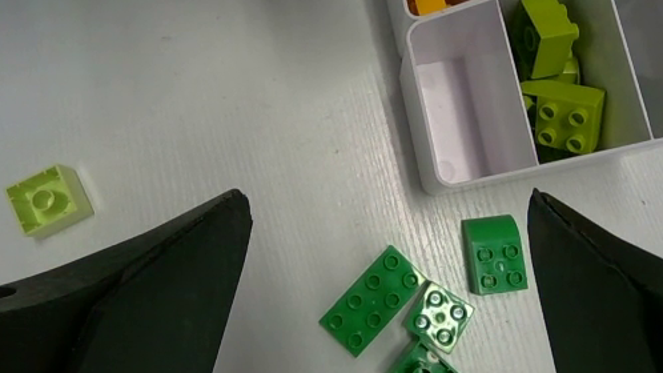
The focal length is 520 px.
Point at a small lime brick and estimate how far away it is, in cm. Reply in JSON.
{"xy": [51, 201], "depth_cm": 30.3}
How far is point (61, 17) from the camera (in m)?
0.35
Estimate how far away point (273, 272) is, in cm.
32.5
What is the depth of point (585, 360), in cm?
10.3
